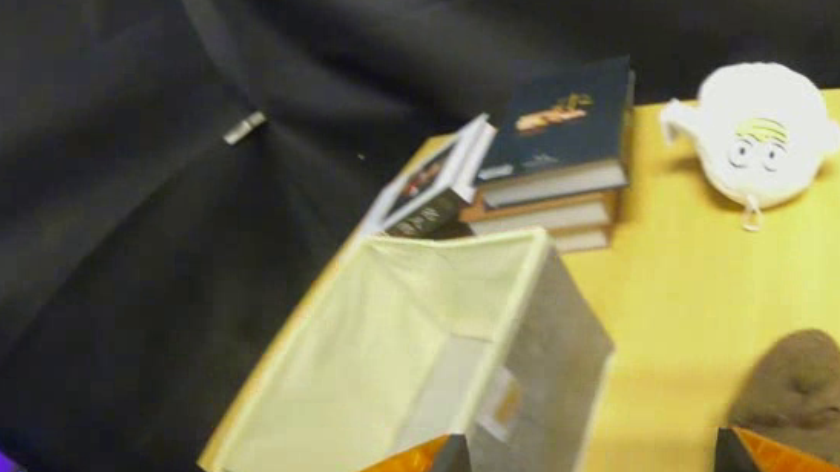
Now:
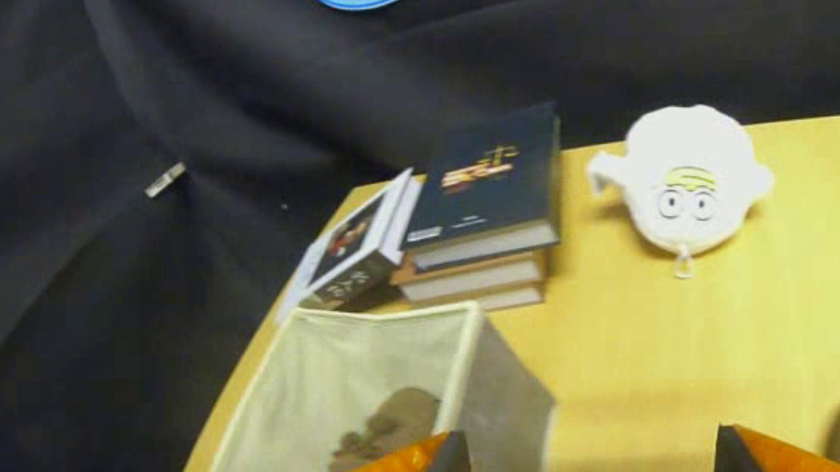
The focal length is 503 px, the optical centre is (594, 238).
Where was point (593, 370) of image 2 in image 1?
[654, 317]
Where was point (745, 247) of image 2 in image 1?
[815, 204]
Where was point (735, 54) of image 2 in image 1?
[812, 21]
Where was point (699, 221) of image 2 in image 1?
[769, 172]
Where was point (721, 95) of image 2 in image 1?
[795, 59]
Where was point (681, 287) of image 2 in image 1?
[748, 240]
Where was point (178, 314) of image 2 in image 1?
[243, 260]
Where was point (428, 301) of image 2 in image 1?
[495, 233]
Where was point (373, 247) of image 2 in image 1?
[445, 185]
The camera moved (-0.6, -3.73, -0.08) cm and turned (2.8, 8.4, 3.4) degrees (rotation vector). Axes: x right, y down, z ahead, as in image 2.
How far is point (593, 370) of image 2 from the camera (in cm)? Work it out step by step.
Match in image 1: (654, 317)
Lens distortion: too large to triangulate
Estimated depth: about 45.6 cm
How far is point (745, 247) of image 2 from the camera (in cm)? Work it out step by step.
Match in image 1: (815, 204)
Lens distortion: too large to triangulate
Estimated depth: about 52.1 cm
